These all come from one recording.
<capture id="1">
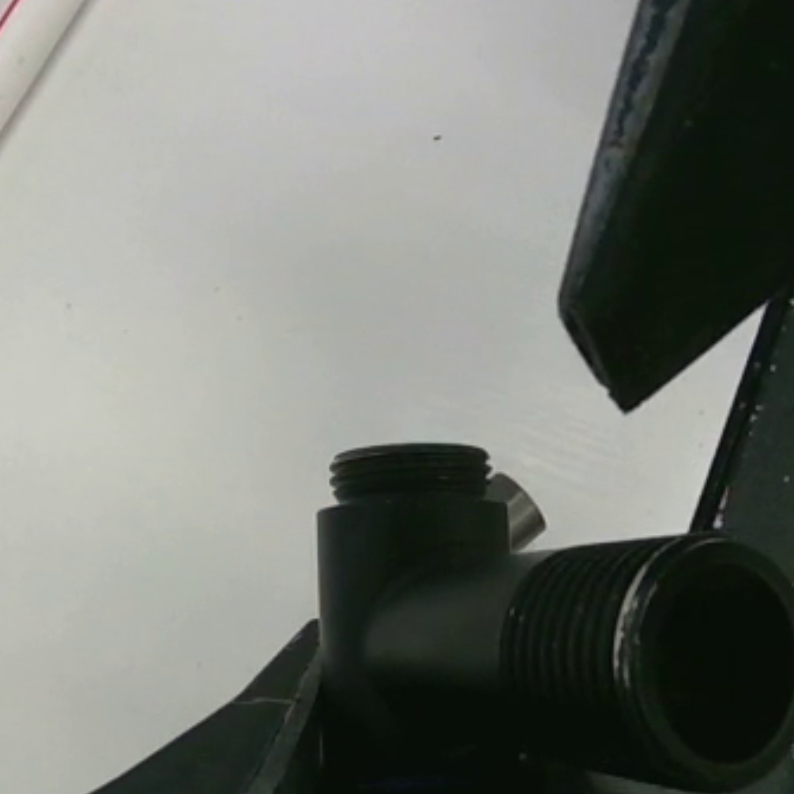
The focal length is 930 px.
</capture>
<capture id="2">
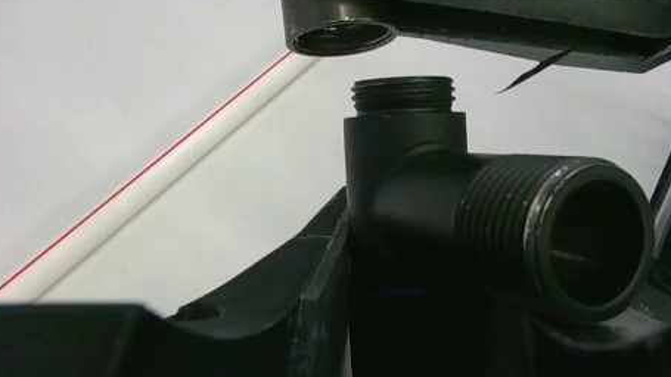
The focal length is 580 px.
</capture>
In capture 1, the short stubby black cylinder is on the right.
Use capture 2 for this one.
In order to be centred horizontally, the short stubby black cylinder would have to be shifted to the left.
